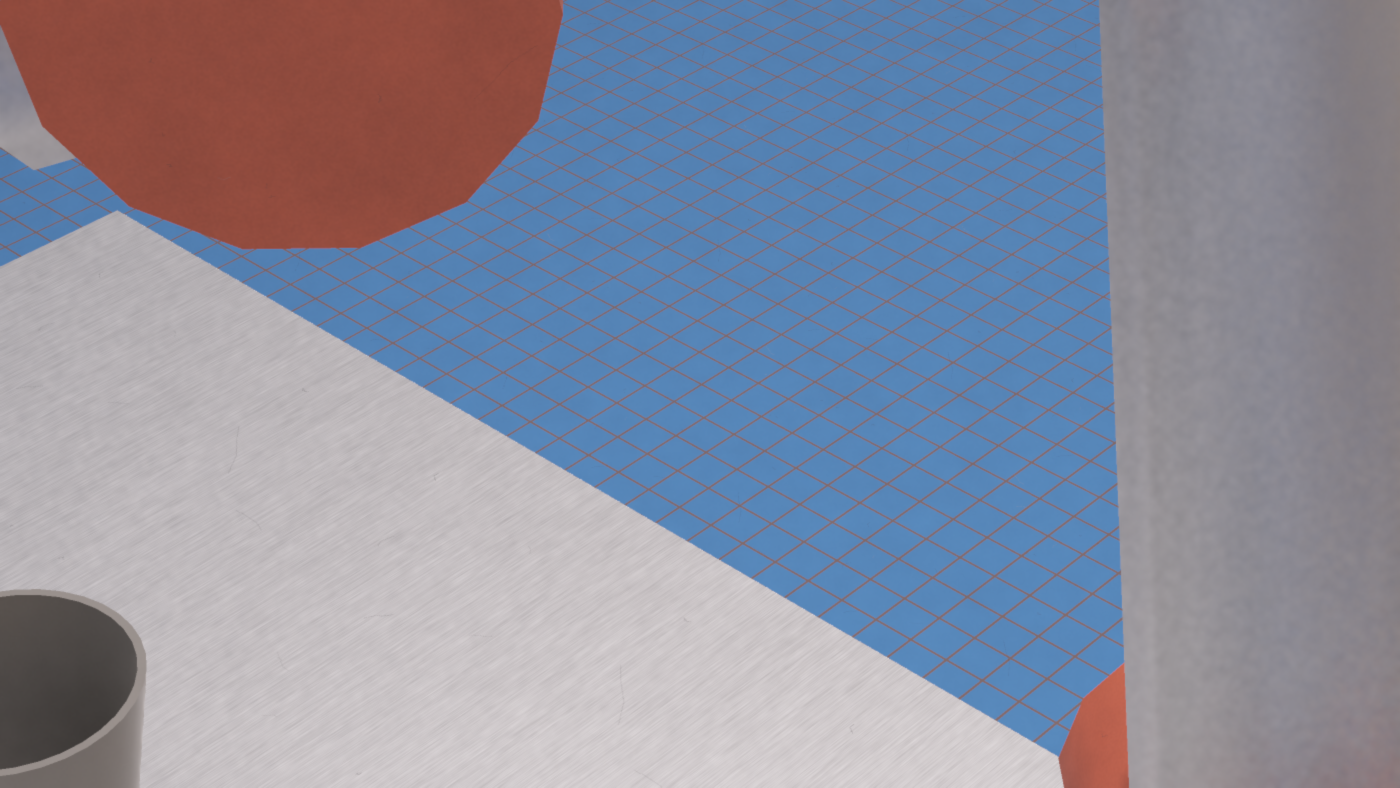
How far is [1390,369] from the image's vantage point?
60.1 centimetres

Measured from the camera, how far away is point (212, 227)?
54.4 cm

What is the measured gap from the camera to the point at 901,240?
2986 mm

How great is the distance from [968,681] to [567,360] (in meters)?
0.607

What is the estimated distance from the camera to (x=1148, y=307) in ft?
1.997

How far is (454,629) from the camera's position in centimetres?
105.2

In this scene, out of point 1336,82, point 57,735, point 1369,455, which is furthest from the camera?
point 57,735

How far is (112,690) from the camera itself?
36.98 inches

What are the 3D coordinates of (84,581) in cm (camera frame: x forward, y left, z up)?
(107.5, 23.7, -7.2)

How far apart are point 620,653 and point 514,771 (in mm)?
73

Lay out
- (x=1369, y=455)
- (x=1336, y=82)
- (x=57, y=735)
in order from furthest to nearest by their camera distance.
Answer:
(x=57, y=735), (x=1369, y=455), (x=1336, y=82)

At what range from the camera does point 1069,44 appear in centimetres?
334.1

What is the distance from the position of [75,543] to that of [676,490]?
1552 mm

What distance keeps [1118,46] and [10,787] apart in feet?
1.511

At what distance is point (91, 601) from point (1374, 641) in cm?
46.1

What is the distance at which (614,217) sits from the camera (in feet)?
9.922

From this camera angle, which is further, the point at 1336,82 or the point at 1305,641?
the point at 1305,641

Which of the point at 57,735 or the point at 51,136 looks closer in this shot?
the point at 51,136

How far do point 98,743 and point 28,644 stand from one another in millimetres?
79

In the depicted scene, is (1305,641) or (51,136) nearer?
(51,136)

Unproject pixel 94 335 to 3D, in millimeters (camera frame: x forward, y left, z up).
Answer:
(1212, 263, 25)

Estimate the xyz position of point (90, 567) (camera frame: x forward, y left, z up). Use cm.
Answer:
(108.2, 23.6, -6.7)

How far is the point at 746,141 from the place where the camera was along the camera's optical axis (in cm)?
315.6
